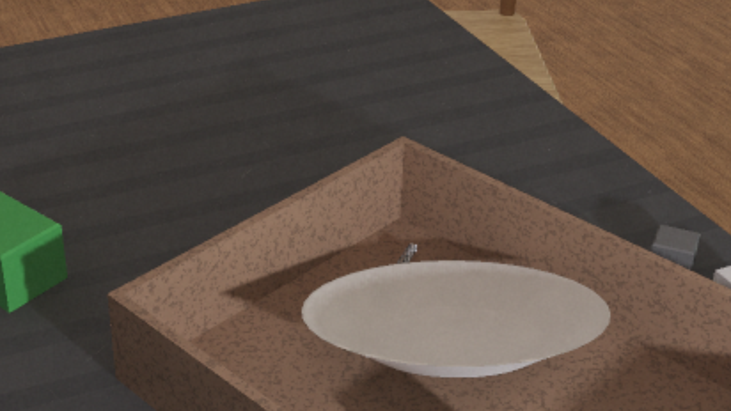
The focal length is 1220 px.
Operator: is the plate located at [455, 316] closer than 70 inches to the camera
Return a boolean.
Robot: true
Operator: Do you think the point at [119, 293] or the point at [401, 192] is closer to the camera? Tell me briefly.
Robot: Should be the point at [119, 293].
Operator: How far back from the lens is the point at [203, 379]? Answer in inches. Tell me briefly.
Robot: Close to 30.0 inches.
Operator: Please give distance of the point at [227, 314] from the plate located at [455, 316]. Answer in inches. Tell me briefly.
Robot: About 6.5 inches, straight-line.
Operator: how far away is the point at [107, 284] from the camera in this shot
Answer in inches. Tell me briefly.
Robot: 37.0 inches or so.
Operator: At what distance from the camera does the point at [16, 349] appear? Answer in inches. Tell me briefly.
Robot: About 34.2 inches.
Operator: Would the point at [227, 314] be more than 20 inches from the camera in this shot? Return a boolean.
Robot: true
